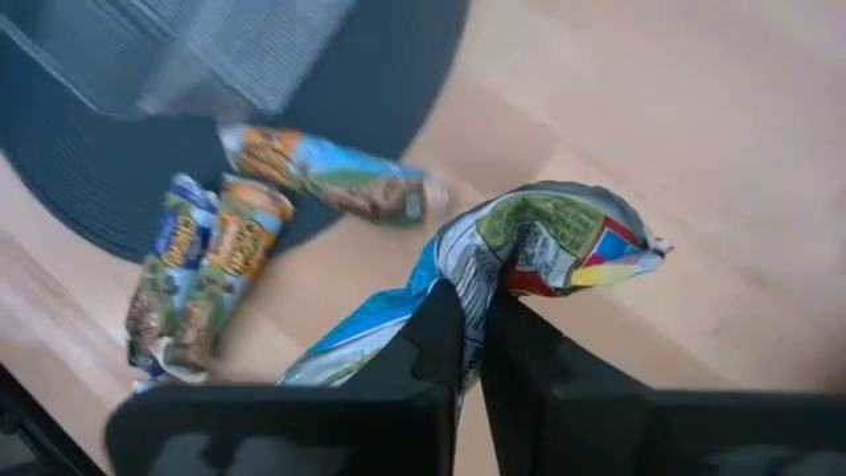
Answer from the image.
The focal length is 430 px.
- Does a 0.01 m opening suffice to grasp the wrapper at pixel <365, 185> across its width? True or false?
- False.
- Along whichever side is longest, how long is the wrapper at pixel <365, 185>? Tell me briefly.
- The true length of the wrapper at pixel <365, 185>, not its pixel size, is 0.138 m.
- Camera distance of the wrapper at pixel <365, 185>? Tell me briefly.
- The depth of the wrapper at pixel <365, 185> is 0.223 m.
